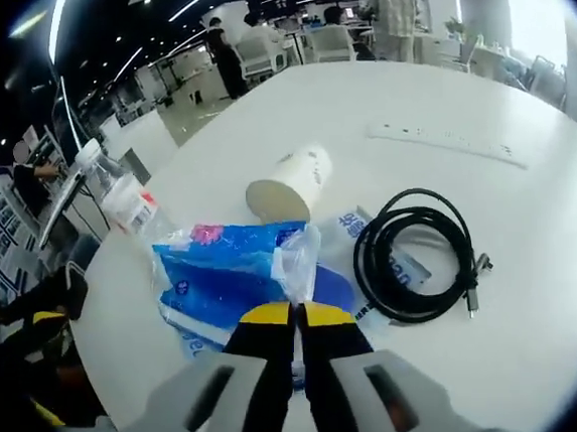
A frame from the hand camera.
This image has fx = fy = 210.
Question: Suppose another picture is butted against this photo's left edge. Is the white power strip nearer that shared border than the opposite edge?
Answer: no

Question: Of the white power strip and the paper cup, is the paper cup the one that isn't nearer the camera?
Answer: no

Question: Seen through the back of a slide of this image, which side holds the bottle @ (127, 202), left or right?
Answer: right

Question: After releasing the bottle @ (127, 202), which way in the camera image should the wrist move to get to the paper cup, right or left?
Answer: right

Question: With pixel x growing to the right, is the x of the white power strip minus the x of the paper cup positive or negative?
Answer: positive

